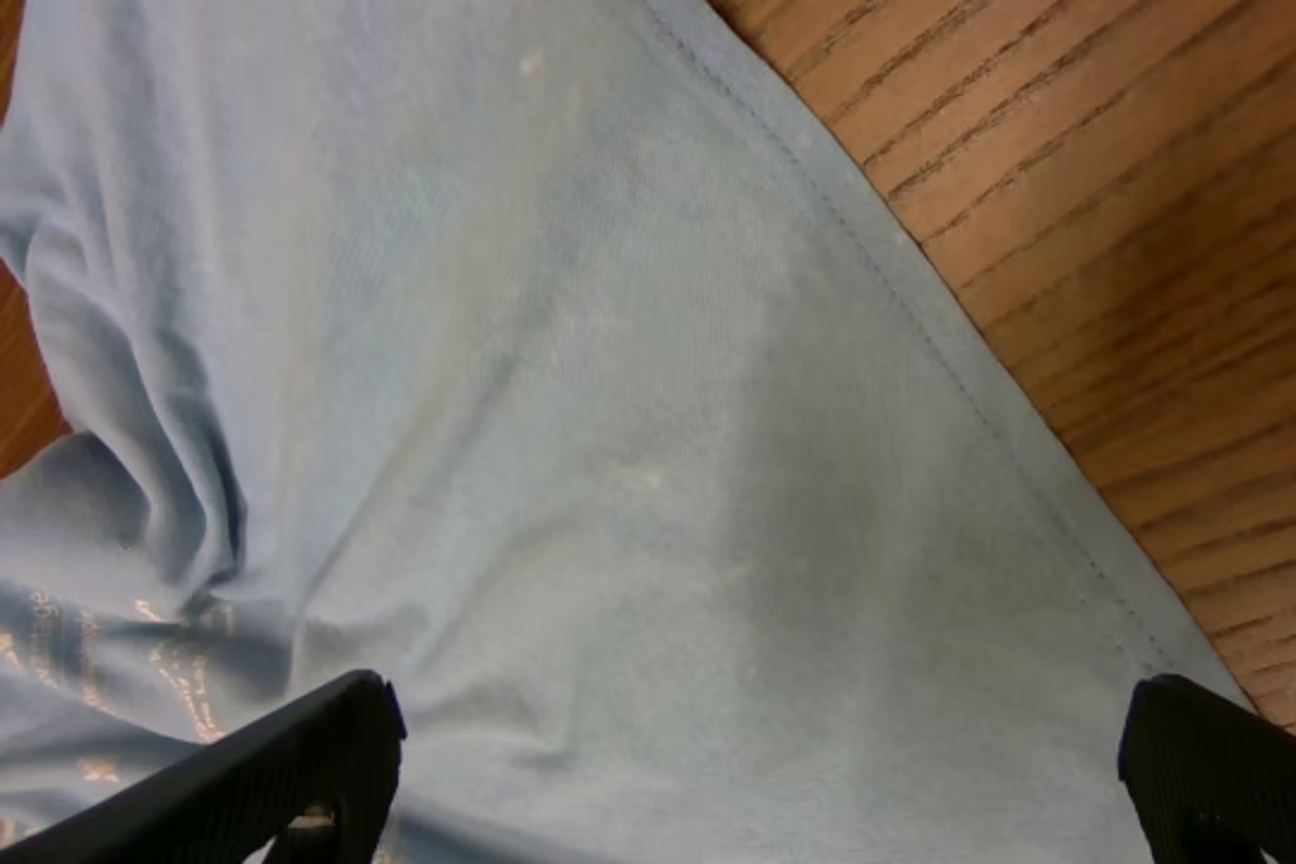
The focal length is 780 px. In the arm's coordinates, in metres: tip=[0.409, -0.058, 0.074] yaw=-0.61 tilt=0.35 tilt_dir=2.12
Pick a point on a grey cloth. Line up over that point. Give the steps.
Grey cloth: pixel (562, 440)
Where the gripper would land: (883, 487)
Gap right in the picture ≈ -0.081 m
Gap up in the picture ≈ 0.002 m
Picture right, in the arm's axes = (cos(yaw), sin(yaw)) = (cos(-0.61), sin(-0.61)) = (0.820, -0.573)
Picture up, in the arm's axes = (-sin(yaw), cos(yaw)) = (0.573, 0.820)
Move = gap right * picture right + gap up * picture up = -0.081 * (0.820, -0.573) + 0.002 * (0.573, 0.820) = (-0.065, 0.048) m
Target = tip + move = (0.409, -0.058) + (-0.065, 0.048) = (0.344, -0.010) m
Distance to move = sqrt((-0.065)^2 + 0.048^2) = 0.081 m
Lined up to begin with (within 0.02 m)? 0.081 >= 0.02, so no
